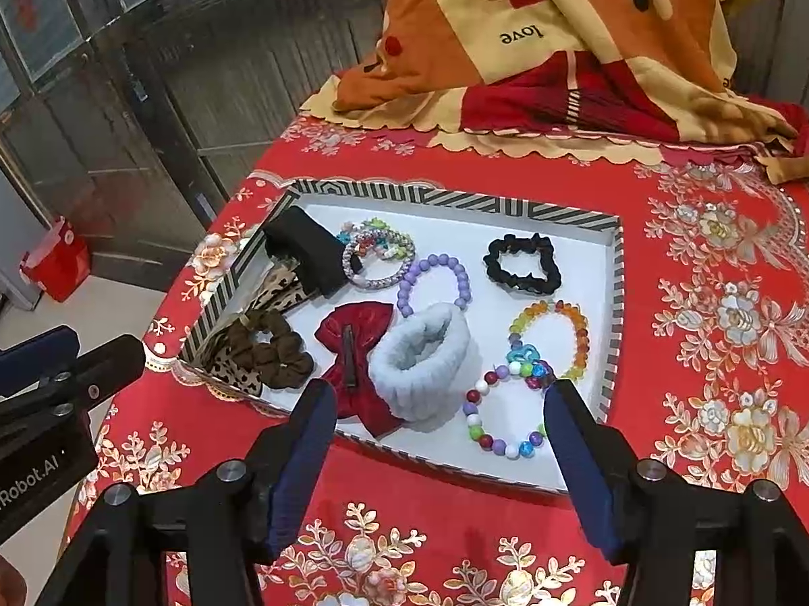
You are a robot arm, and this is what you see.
If this photo were rotated 180 degrees, would the black scrunchie at (540, 246) end up right of centre?
no
Suppose the camera faces due south. Is the black scrunchie at (540, 246) on the west or east side of the brown scrunchie at (281, 362)?
west
If you read the image row by row starting at the bottom edge, which of the brown scrunchie at (281, 362) or the black scrunchie at (540, 246) comes up first?
the brown scrunchie
If this picture were rotated 90 degrees counterclockwise, which of the brown scrunchie at (281, 362) or the black scrunchie at (540, 246) would be further left?
the black scrunchie
